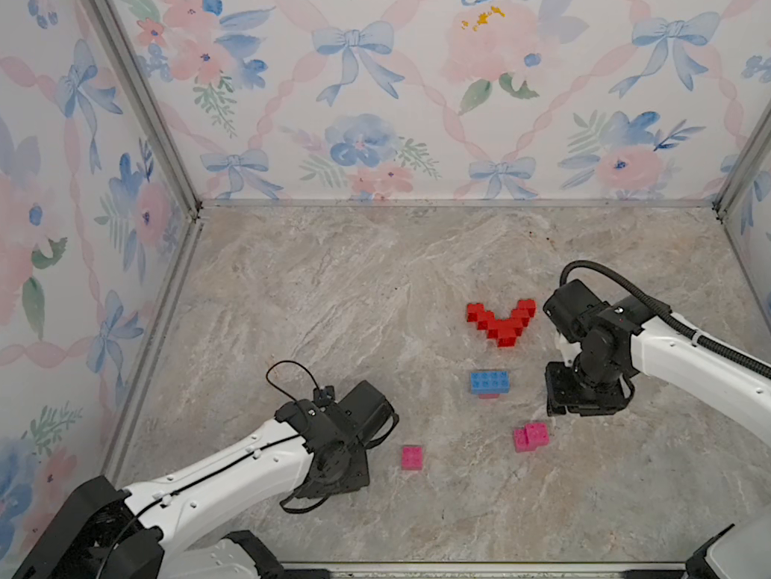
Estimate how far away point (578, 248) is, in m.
1.16
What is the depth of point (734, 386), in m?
0.51
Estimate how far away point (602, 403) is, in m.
0.76
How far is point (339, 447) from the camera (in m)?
0.61
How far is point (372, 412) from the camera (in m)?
0.70
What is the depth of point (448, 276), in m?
1.11
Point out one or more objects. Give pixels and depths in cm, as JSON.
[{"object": "red 2x4 lego brick", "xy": [498, 327], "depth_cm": 100.9}]
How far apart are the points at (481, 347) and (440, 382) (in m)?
0.10
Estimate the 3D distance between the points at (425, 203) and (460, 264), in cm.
20.1
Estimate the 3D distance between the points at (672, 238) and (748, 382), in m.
0.72
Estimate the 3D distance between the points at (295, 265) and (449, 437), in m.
0.47
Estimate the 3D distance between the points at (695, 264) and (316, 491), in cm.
88.4
